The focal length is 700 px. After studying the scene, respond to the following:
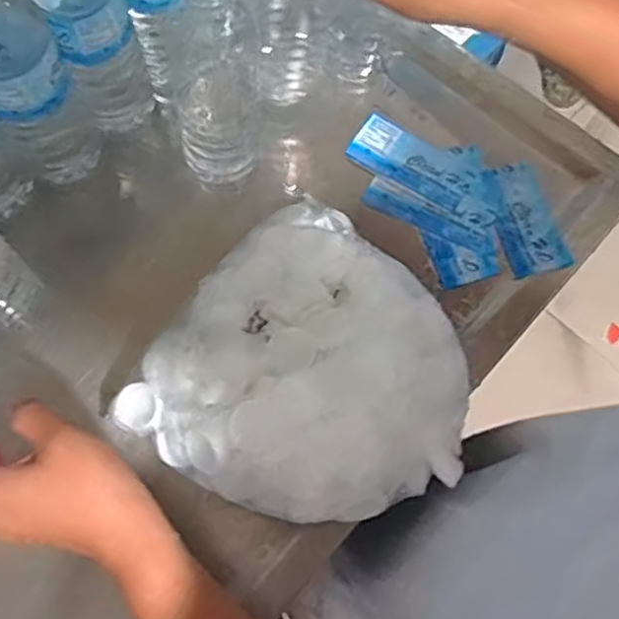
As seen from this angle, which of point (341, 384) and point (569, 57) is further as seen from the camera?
point (341, 384)

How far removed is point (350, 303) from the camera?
47.5 centimetres

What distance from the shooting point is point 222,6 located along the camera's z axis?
1.712ft

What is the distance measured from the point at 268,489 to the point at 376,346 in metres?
0.11

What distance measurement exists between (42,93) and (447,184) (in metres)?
0.32

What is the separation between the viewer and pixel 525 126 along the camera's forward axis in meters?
0.58

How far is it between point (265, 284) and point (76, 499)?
0.641 feet

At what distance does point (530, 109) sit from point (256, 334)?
307 mm

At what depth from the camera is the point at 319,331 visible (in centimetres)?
47.7

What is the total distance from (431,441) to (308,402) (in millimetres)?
80

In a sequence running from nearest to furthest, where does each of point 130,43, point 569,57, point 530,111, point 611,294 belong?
point 569,57 < point 130,43 < point 530,111 < point 611,294

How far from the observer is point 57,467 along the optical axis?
0.36 meters

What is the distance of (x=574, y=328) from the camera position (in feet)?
4.83

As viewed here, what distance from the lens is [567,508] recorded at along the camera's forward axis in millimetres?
332

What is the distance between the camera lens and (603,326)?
1.46 metres

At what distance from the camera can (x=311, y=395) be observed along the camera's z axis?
16.62 inches

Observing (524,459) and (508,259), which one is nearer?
(524,459)

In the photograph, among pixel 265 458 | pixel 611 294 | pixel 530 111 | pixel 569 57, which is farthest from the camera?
pixel 611 294

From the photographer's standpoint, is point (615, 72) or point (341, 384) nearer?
point (615, 72)

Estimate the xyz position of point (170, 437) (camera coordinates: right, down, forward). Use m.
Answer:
(-0.093, 0.085, 0.460)

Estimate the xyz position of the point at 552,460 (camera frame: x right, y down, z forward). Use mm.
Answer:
(129, 81, 386)

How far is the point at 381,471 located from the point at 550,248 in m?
0.24

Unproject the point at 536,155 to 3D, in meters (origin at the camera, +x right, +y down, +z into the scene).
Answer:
(0.186, -0.127, 0.582)
